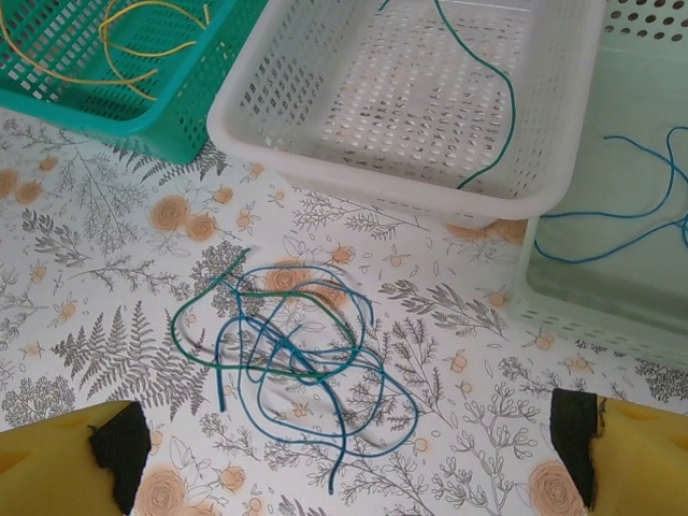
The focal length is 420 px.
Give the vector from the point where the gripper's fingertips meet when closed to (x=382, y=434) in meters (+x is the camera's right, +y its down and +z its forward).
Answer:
(0.025, 0.098, 0.223)

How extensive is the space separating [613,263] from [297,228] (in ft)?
0.893

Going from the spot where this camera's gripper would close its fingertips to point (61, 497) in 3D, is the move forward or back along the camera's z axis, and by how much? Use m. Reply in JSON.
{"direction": "back", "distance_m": 0.026}

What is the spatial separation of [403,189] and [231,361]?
0.203 meters

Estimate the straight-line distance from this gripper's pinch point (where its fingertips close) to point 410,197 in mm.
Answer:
198

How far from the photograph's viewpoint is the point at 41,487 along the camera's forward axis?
0.063 meters

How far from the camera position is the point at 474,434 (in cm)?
30.8

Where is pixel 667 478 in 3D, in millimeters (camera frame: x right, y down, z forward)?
(49, 34, 64)

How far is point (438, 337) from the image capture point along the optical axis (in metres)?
0.339

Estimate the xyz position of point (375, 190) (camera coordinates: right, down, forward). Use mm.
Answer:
(19, -44, 278)

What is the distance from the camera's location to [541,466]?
0.295 meters

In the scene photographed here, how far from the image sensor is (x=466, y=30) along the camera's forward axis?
1.497ft

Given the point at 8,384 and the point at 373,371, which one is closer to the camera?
the point at 373,371

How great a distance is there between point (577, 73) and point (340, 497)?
0.348 meters

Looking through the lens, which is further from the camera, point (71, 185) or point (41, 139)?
point (41, 139)

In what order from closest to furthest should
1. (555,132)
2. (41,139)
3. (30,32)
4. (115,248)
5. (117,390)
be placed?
(555,132) < (117,390) < (115,248) < (30,32) < (41,139)

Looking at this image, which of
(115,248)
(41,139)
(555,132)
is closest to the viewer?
(555,132)

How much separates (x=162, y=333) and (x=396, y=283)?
0.210m

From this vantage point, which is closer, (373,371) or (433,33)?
(373,371)

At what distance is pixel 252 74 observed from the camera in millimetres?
343

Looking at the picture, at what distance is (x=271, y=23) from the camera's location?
0.355 m

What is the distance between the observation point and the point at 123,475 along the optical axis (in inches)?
3.35

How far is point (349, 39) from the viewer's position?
461mm

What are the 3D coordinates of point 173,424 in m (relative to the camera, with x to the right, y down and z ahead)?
(-0.141, 0.135, 0.339)

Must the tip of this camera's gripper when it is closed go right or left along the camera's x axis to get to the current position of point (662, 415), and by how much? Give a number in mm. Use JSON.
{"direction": "right", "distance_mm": 58}

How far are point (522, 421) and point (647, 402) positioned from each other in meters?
0.091

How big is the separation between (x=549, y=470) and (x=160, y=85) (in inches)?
21.16
